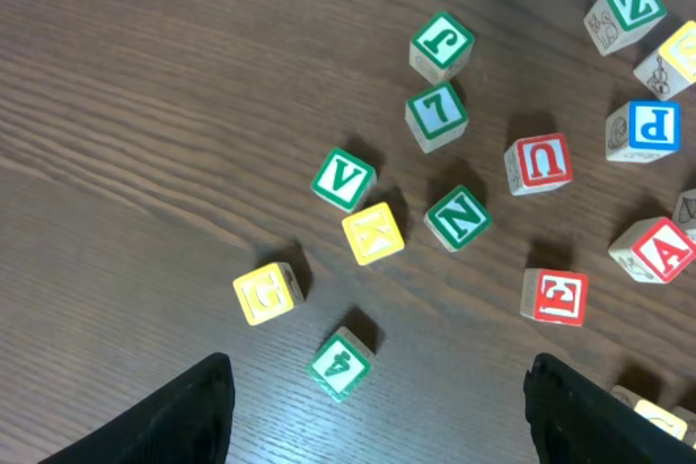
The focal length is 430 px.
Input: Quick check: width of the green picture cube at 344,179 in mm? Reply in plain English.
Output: 32 mm, roughly.
